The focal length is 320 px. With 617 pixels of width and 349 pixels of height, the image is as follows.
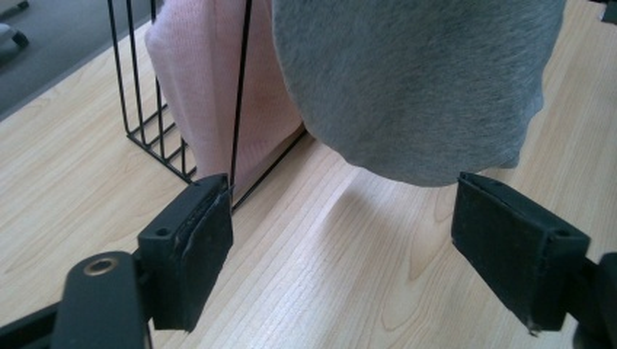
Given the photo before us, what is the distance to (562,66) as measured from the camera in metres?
0.359

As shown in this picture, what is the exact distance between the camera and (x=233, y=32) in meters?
0.187

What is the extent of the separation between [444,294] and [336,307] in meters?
0.083

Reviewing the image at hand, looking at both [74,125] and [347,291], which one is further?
[74,125]

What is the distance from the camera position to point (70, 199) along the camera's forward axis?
0.307 metres

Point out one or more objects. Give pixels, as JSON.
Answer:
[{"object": "grey cloth", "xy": [415, 80]}]

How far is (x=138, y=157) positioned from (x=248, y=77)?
0.590 feet

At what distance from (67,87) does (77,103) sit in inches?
1.51

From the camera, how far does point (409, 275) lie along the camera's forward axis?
250 millimetres

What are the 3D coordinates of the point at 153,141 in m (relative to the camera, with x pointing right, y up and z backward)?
(-0.165, 0.035, -0.334)

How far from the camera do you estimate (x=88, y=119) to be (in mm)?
361

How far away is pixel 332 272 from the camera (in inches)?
10.06

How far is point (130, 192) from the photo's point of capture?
30.7 cm

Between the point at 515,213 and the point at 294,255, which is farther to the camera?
the point at 294,255

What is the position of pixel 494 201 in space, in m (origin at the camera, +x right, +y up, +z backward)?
(0.049, -0.007, -0.083)

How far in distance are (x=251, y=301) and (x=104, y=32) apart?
1.665 metres

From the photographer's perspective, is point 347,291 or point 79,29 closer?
point 347,291

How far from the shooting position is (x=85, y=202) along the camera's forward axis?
0.304 m
